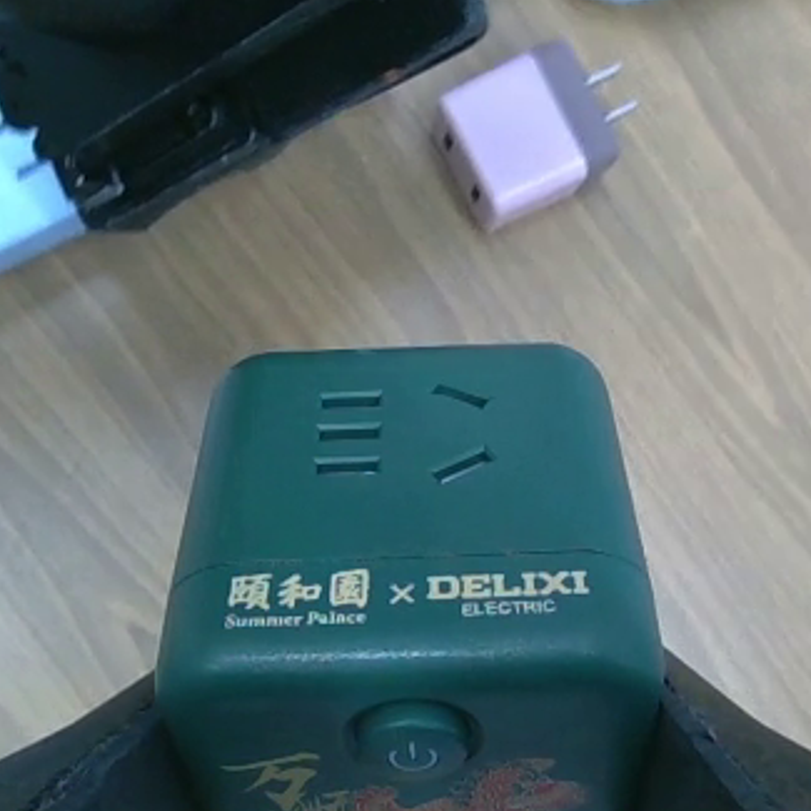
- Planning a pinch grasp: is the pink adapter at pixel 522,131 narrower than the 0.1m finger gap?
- Yes
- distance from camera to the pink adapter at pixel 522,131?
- Somewhere near 11.5in.
